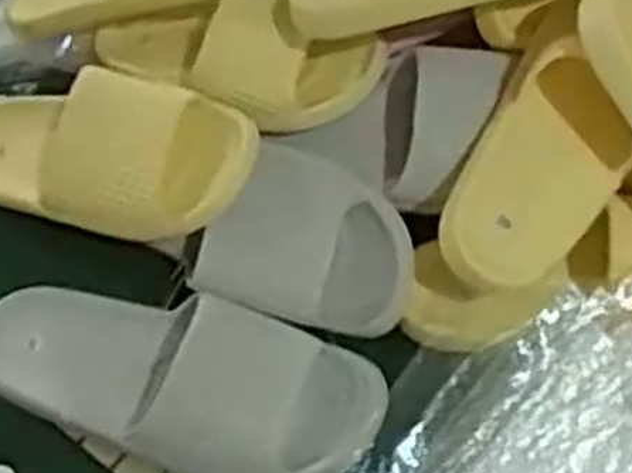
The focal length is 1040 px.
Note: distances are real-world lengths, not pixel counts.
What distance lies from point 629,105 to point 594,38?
50 mm

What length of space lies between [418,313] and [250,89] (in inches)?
8.35

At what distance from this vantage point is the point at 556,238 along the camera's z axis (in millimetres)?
667

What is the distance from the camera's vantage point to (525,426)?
63.3 cm

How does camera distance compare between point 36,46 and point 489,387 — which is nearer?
point 489,387

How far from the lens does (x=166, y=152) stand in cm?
70.2

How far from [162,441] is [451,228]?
235mm

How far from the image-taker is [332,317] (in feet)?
2.309

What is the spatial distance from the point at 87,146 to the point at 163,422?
19.8 cm

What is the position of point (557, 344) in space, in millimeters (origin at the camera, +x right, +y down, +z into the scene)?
(153, 69, 655)

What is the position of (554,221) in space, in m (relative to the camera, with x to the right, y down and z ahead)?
(0.154, -0.009, 0.667)

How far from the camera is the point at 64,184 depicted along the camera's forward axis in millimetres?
726

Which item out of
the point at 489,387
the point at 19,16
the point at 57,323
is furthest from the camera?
the point at 19,16

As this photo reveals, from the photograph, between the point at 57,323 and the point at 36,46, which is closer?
the point at 57,323

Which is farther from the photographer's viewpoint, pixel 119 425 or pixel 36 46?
pixel 36 46

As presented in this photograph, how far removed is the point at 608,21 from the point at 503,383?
9.19 inches

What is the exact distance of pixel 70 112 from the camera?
73.3 centimetres

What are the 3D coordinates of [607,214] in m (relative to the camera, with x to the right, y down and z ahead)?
(0.190, -0.014, 0.675)

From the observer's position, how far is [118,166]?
0.710m

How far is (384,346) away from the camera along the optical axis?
71.5cm

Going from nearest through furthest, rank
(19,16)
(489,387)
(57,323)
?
(489,387) → (57,323) → (19,16)

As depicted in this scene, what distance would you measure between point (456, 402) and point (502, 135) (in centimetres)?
17.5

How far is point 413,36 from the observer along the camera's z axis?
73.4cm
